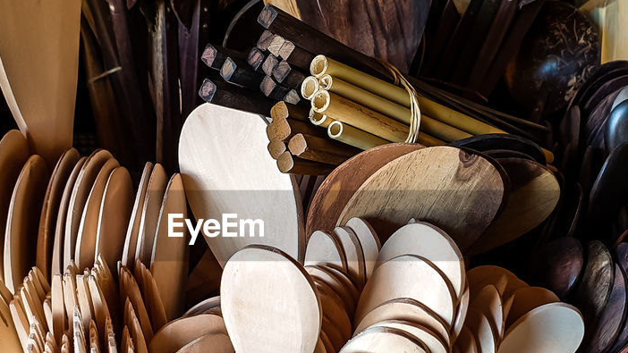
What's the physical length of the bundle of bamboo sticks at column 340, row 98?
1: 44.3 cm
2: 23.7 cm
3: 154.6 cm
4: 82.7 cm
2
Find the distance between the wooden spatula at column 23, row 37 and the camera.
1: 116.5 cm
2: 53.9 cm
2
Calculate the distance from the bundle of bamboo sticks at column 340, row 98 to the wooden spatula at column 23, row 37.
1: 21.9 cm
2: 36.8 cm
1
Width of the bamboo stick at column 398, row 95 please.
1.0 cm
